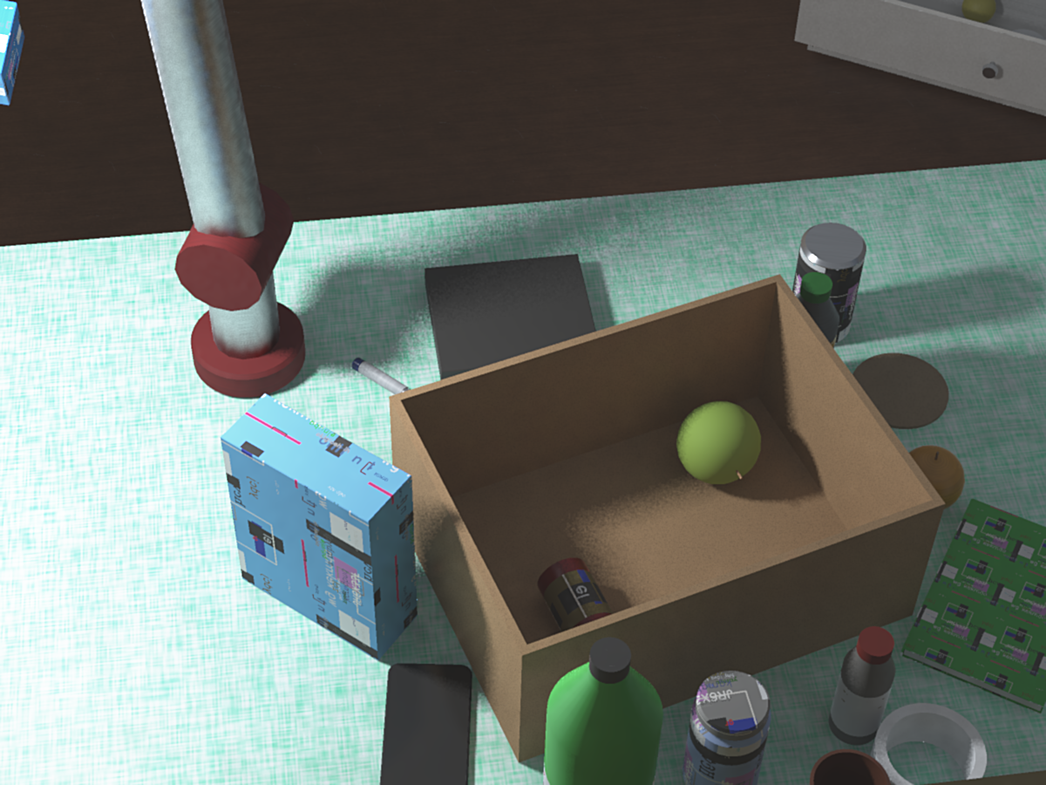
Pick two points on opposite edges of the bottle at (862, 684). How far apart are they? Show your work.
Real span: about 4.5 cm
Edge pixels: (838, 678), (889, 692)
Apparent span = sqrt((889 - 838)^2 + (692 - 678)^2) = 53 px
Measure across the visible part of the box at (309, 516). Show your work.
Real span: about 20.2 cm
Edge pixels: (224, 464), (415, 581)
Apparent span = sqrt((415 - 224)^2 + (581 - 464)^2) = 224 px
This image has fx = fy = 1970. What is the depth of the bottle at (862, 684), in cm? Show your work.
Depth = focal length * real span / apparent span = 1970 * 4.5 / 53 = 167.3 cm
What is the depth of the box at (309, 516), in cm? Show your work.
Depth = focal length * real span / apparent span = 1970 * 20.2 / 224 = 177.7 cm
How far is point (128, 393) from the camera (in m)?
1.993
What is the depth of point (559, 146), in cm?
364.0
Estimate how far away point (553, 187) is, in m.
3.569
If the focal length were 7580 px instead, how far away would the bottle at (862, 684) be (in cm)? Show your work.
Depth = focal length * real span / apparent span = 7580 * 4.5 / 53 = 643.6 cm
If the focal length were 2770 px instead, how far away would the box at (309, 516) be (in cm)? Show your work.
Depth = focal length * real span / apparent span = 2770 * 20.2 / 224 = 249.8 cm
